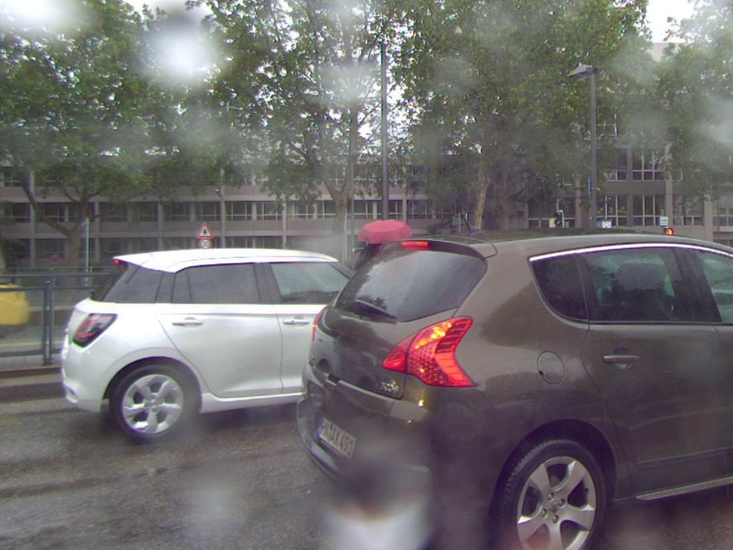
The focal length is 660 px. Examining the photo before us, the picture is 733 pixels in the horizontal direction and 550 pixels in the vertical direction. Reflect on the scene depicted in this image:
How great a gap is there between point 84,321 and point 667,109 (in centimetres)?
4421

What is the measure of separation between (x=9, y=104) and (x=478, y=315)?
4860 centimetres

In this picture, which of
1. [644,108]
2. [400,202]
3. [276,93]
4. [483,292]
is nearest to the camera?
[483,292]

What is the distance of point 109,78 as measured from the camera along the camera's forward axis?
153ft

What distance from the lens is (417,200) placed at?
184ft

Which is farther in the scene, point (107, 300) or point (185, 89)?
point (185, 89)

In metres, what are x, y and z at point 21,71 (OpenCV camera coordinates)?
(-24.04, -13.84, 49.57)

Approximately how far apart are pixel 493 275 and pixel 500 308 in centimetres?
15

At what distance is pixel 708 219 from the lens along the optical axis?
5706 cm

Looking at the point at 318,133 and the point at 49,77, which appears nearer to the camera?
the point at 318,133

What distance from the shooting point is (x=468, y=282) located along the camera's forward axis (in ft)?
9.97

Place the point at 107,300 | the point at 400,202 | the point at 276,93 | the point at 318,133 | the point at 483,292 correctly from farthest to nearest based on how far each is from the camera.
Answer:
the point at 400,202, the point at 318,133, the point at 276,93, the point at 107,300, the point at 483,292

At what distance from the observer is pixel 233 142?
38.1m

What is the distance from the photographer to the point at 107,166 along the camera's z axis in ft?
156

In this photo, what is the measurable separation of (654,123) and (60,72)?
42.3 meters

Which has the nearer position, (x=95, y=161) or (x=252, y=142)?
(x=252, y=142)

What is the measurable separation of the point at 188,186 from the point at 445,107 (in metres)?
30.0

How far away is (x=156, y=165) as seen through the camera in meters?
58.4

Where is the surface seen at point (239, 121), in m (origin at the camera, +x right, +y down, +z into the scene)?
(-7.16, -8.49, 38.89)

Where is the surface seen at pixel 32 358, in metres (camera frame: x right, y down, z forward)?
(-3.72, 0.89, 8.06)

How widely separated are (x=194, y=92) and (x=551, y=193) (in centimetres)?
2872

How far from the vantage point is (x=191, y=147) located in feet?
166

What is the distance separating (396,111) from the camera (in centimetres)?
4125
